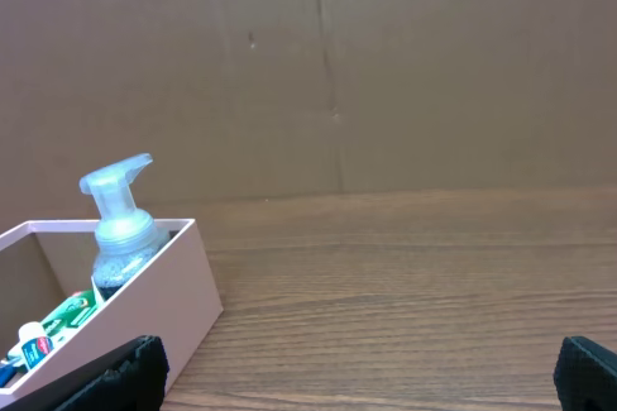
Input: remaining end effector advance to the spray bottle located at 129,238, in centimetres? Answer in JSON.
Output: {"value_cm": 19.9}
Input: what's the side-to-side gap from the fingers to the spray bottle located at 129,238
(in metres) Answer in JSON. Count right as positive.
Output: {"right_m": -0.172}
